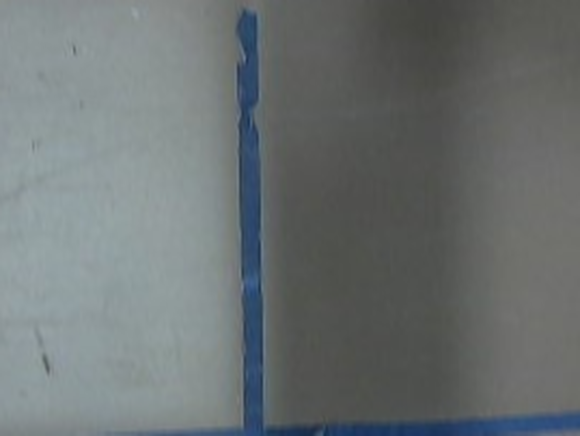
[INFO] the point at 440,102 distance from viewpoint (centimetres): 47.8
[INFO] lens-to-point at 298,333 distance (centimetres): 50.7
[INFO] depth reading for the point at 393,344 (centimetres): 51.2
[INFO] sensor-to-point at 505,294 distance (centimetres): 50.8
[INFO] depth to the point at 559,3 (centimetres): 46.8
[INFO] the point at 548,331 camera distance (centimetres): 51.6
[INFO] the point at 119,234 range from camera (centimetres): 48.6
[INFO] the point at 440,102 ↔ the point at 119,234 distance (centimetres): 16.8
